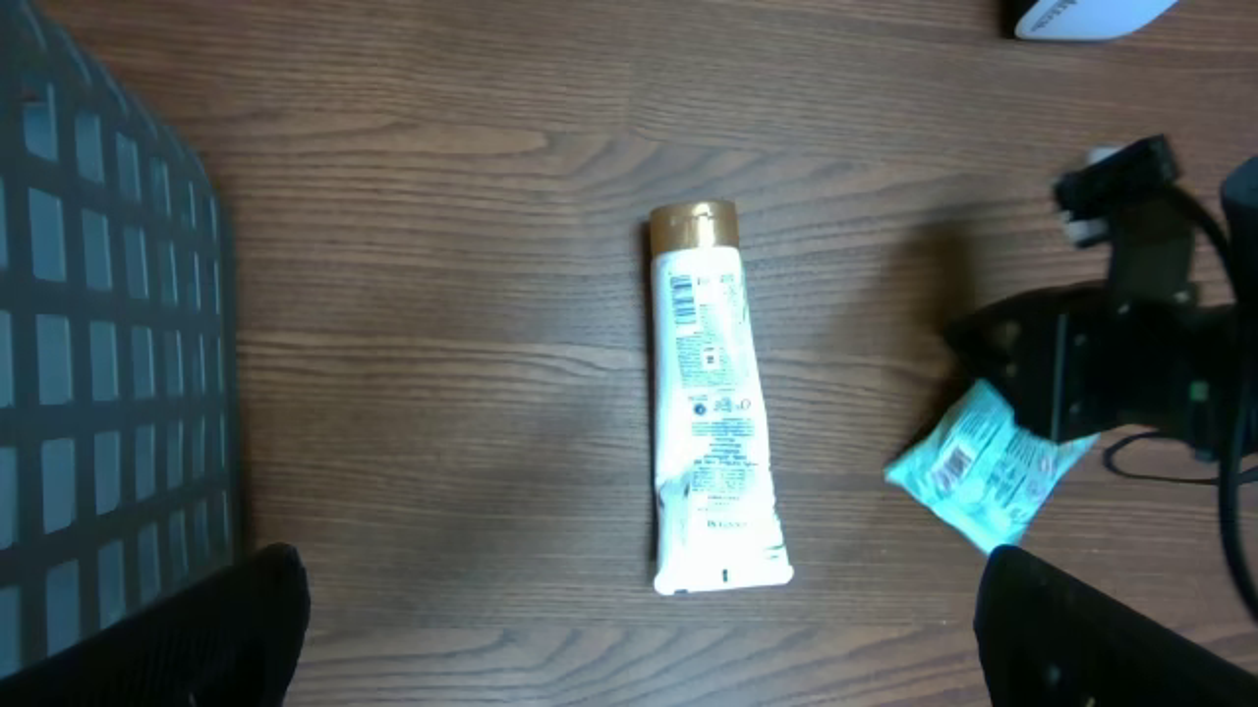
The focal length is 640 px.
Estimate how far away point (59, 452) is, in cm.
18.3
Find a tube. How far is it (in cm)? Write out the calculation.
Pixel: (722, 548)
Endpoints: (690, 202), (724, 587)
Span in the image = sqrt((724 - 690)**2 + (587 - 202)**2) = 386 px
True span ~ 20.7 cm
Distance from the camera = focal length * true span / span in the image = 640 * 20.7 / 386 = 34.3 cm
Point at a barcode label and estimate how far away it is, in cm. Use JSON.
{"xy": [683, 287], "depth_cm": 33.0}
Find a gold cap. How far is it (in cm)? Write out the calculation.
Pixel: (696, 224)
Endpoints: (651, 231), (735, 221)
Span in the image = sqrt((735 - 651)**2 + (231 - 221)**2) = 85 px
True span ~ 4.5 cm
Distance from the camera = focal length * true span / span in the image = 640 * 4.5 / 85 = 33.9 cm
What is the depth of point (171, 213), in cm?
25.8
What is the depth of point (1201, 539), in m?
0.411
